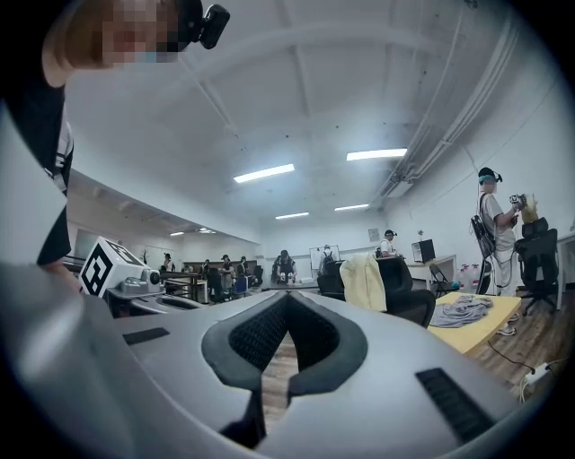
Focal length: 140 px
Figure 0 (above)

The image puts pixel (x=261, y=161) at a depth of 11 ft.
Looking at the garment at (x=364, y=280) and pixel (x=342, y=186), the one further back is pixel (x=342, y=186).
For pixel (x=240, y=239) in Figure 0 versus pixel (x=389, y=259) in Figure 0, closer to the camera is pixel (x=389, y=259) in Figure 0.
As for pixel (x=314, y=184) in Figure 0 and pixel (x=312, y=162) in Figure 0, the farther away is pixel (x=314, y=184) in Figure 0.
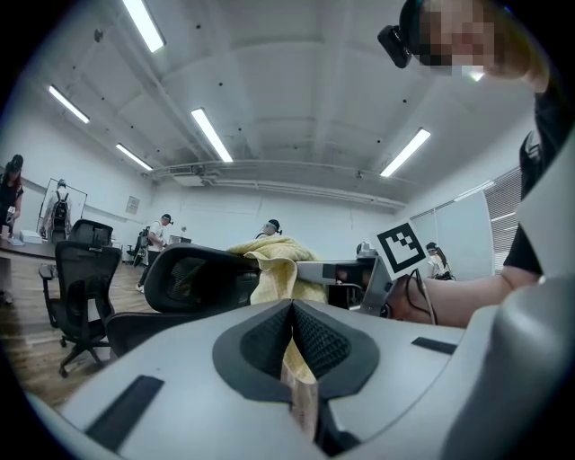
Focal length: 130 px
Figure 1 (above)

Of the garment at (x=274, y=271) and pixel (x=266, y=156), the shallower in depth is the garment at (x=274, y=271).
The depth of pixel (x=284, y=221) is 11 ft.
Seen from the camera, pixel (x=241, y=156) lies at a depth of 11 ft.
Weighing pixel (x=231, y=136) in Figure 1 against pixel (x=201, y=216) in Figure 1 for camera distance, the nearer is pixel (x=231, y=136) in Figure 1.
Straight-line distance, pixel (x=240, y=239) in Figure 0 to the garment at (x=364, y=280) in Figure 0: 17 ft.
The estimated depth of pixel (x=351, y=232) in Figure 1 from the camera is 11 ft.
